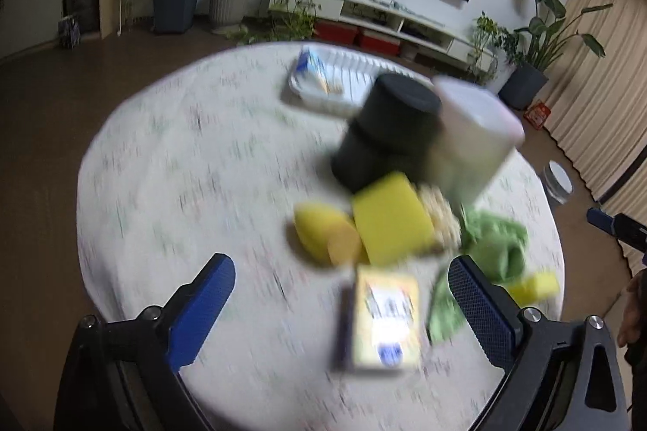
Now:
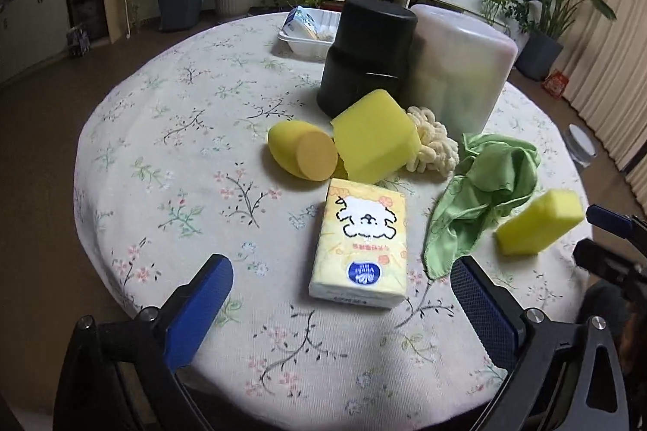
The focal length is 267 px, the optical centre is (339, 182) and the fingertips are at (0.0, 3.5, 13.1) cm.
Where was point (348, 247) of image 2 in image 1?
[377, 333]
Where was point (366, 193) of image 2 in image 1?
[388, 282]
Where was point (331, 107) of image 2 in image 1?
[347, 179]
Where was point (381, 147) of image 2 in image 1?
[400, 237]
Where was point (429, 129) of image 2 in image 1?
[439, 213]
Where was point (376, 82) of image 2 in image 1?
[393, 161]
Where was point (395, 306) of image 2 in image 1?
[406, 370]
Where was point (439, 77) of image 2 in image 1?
[452, 161]
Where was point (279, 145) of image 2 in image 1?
[308, 232]
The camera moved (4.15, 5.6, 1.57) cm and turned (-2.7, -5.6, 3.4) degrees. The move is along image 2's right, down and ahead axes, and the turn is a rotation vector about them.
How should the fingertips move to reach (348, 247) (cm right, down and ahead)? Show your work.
Match in image 1: (377, 333)
Lens distortion: too large to triangulate
Estimated depth ~ 14.1 cm
Right of the camera = (x - centre x) * depth / focal length = (348 - 339) * 14.1 / 267 = 0.5 cm
Down from the camera = (y - centre y) * depth / focal length = (247 - 182) * 14.1 / 267 = 3.4 cm
From the fingertips = (right, down, depth) - fingertips = (0.5, 3.4, 14.1) - (0.0, 3.5, 13.1) = (0.5, -0.1, 1.0) cm
Between the fingers? maybe
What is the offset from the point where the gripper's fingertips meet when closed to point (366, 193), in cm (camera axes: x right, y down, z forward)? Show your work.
Match in image 1: (388, 282)
Lens distortion: too large to triangulate
Estimated depth ~ 16.9 cm
Right of the camera = (x - centre x) * depth / focal length = (366 - 339) * 16.9 / 267 = 1.7 cm
Down from the camera = (y - centre y) * depth / focal length = (193 - 182) * 16.9 / 267 = 0.7 cm
From the fingertips = (right, down, depth) - fingertips = (1.7, 0.7, 16.9) - (0.0, 3.5, 13.1) = (1.7, -2.8, 3.8) cm
Between the fingers? no
